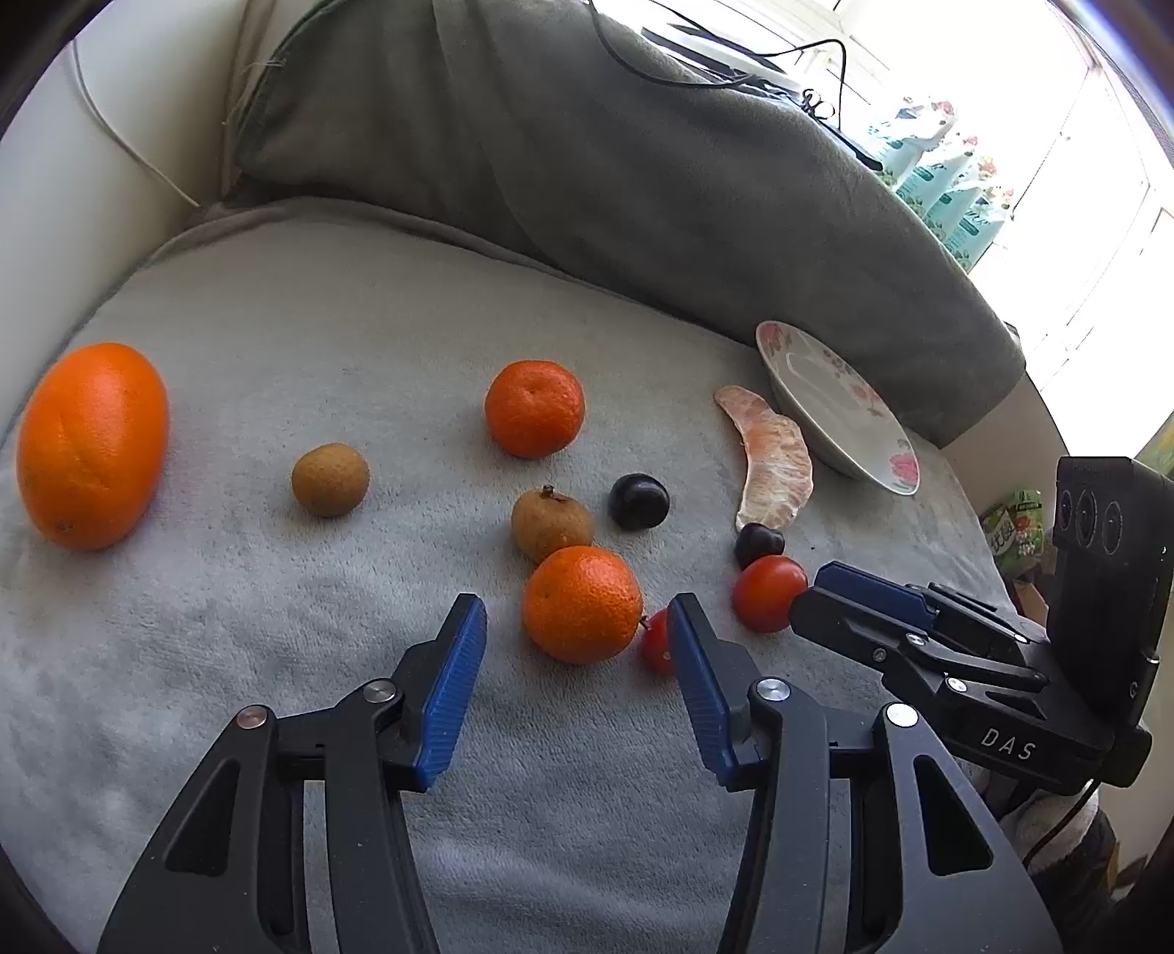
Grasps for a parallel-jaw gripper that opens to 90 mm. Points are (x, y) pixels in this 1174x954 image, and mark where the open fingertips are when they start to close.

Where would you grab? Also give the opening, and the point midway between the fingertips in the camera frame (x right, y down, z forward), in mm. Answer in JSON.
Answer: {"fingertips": [[305, 448], [362, 535]], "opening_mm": 43, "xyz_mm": [-85, 1, 138]}

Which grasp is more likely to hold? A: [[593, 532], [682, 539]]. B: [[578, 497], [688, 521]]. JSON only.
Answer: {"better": "B", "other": "slips"}

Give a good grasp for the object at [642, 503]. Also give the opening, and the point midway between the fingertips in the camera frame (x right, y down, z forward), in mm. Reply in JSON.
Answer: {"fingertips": [[630, 463], [642, 557]], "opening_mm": 48, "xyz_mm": [24, 8, 186]}

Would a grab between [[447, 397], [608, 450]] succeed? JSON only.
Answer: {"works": true}

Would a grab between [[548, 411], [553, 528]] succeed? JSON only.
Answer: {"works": false, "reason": "finger_hits_object"}

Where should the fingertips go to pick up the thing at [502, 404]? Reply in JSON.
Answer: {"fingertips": [[438, 408], [613, 438]]}

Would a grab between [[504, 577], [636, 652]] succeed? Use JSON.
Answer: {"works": true}

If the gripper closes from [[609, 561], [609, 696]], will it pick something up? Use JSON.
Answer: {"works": true}

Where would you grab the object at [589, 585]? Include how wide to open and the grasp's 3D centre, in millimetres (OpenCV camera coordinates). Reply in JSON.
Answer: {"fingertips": [[507, 557], [637, 680]], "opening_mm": 58, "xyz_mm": [-2, 42, 140]}

